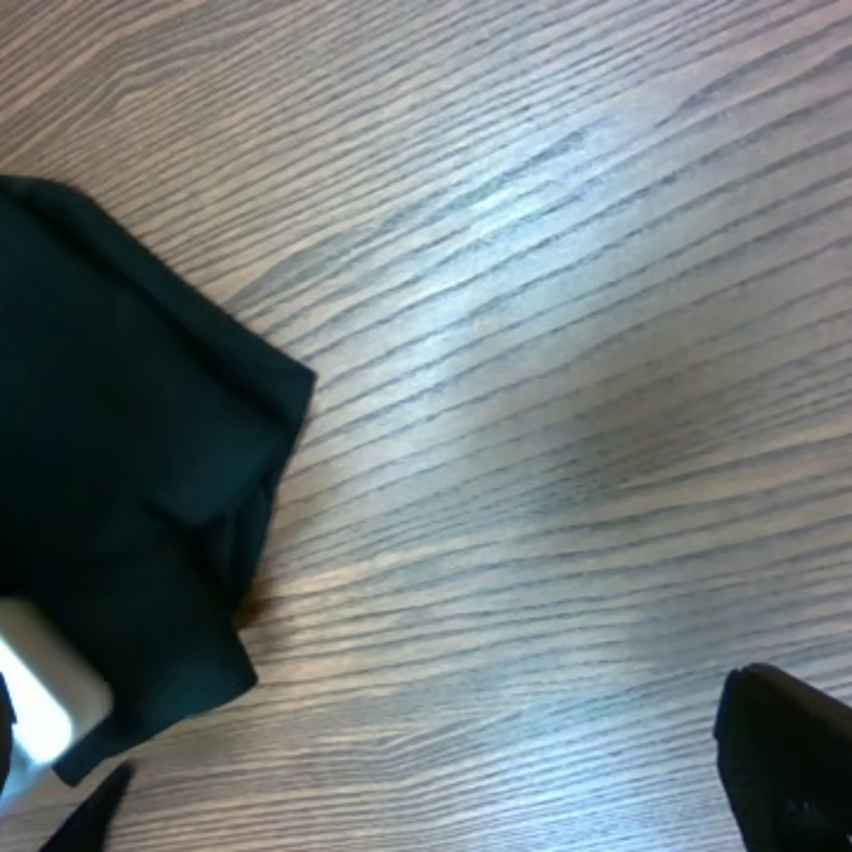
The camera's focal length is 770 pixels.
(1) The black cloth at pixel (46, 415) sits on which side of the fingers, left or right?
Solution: That's left.
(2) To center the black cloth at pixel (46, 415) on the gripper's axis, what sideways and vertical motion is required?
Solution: Go 130 mm to the left and 55 mm down.
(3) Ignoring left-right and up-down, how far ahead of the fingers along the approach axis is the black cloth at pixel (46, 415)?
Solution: Approx. 212 mm.
